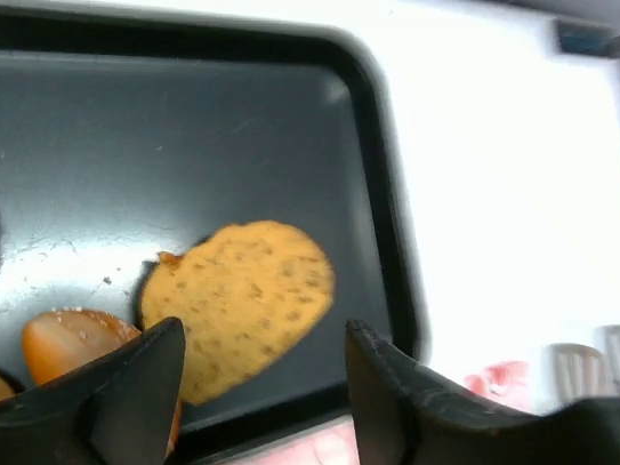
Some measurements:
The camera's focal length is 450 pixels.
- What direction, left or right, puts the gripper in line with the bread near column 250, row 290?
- Left
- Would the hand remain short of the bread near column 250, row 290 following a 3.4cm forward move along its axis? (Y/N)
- Y
